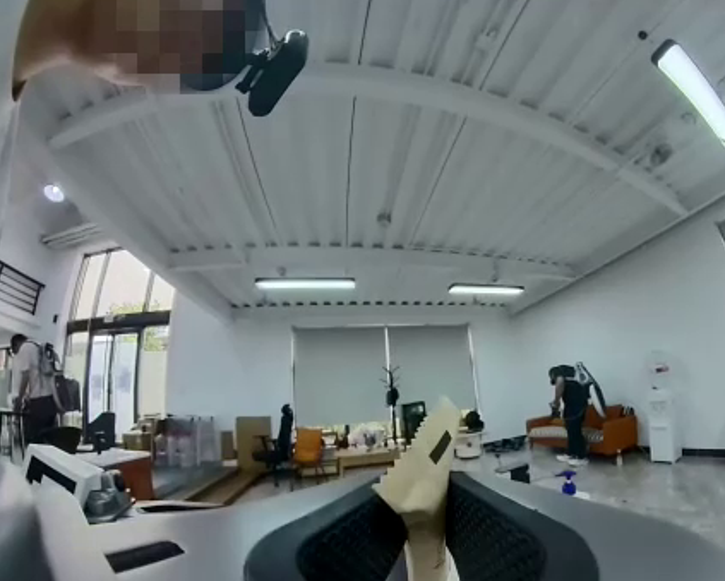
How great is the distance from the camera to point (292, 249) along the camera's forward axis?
306.2 centimetres

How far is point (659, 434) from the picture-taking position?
130.4 centimetres

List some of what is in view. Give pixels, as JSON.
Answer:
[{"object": "packet", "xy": [422, 520]}]

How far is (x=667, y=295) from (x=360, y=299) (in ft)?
14.772

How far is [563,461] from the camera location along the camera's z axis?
2257 mm

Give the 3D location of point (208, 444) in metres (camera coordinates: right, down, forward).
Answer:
(-2.543, 2.239, 3.487)

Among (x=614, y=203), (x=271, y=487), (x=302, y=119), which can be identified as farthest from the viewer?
(x=271, y=487)

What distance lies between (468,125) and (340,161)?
96.6 cm

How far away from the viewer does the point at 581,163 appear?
5.401 feet

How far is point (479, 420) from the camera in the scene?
404.1cm

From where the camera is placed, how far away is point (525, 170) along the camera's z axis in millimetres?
1858

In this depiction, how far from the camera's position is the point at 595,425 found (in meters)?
2.234

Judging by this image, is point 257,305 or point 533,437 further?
point 257,305

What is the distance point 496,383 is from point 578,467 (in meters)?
2.456

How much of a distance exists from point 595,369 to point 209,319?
6.433 m

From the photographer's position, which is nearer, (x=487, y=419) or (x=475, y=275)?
(x=475, y=275)

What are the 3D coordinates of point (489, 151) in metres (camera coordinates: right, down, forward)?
(0.901, -1.105, 1.763)

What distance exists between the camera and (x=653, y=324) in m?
1.851
